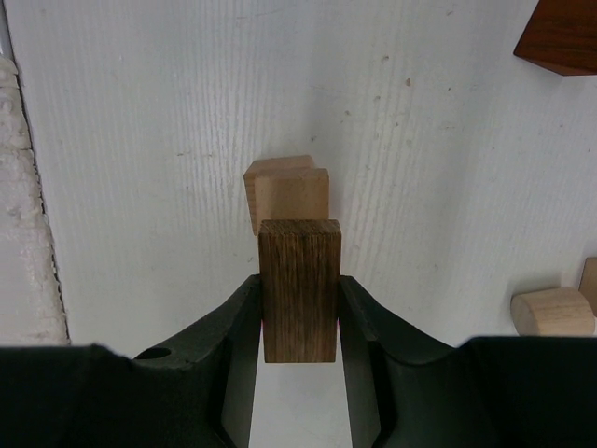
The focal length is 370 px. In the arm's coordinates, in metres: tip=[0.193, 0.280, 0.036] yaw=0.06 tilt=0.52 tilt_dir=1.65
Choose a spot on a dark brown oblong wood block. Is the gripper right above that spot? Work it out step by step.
Dark brown oblong wood block: pixel (299, 247)
Spot straight below the gripper: (302, 273)
Offset right in the picture ≈ -0.001 m
Offset up in the picture ≈ 0.018 m
Picture right, in the arm's axes = (cos(yaw), sin(yaw)) = (cos(0.06), sin(0.06)) = (0.998, 0.060)
Picture up, in the arm's axes = (-sin(yaw), cos(yaw)) = (-0.060, 0.998)
Move = offset right × picture right + offset up × picture up = -0.001 × (0.998, 0.060) + 0.018 × (-0.060, 0.998) = (-0.002, 0.018) m
Goal = tip + move = (0.193, 0.280) + (-0.002, 0.018) = (0.191, 0.298) m
Distance to move = √((-0.002)² + 0.018²) = 0.018 m
Lined up (within 0.02 m)? 0.018 < 0.02, so yes
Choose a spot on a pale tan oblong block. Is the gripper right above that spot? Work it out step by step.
Pale tan oblong block: pixel (289, 191)
Spot straight below the gripper: (302, 273)
Offset right in the picture ≈ -0.005 m
Offset up in the picture ≈ 0.032 m
Picture right, in the arm's axes = (cos(yaw), sin(yaw)) = (cos(0.06), sin(0.06)) = (0.998, 0.060)
Picture up, in the arm's axes = (-sin(yaw), cos(yaw)) = (-0.060, 0.998)
Move = offset right × picture right + offset up × picture up = -0.005 × (0.998, 0.060) + 0.032 × (-0.060, 0.998) = (-0.007, 0.032) m
Goal = tip + move = (0.193, 0.280) + (-0.007, 0.032) = (0.186, 0.312) m
Distance to move = √((-0.007)² + 0.032²) = 0.033 m
Lined up (within 0.02 m)? 0.033 ≥ 0.02, so no
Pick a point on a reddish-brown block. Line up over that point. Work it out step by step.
Reddish-brown block: pixel (560, 37)
Spot straight below the gripper: (302, 273)
Offset right in the picture ≈ 0.111 m
Offset up in the picture ≈ 0.093 m
Picture right, in the arm's axes = (cos(yaw), sin(yaw)) = (cos(0.06), sin(0.06)) = (0.998, 0.060)
Picture up, in the arm's axes = (-sin(yaw), cos(yaw)) = (-0.060, 0.998)
Move = offset right × picture right + offset up × picture up = 0.111 × (0.998, 0.060) + 0.093 × (-0.060, 0.998) = (0.105, 0.099) m
Goal = tip + move = (0.193, 0.280) + (0.105, 0.099) = (0.298, 0.379) m
Distance to move = √(0.105² + 0.099²) = 0.144 m
Already lined up (within 0.02 m)? 0.144 ≥ 0.02, so no
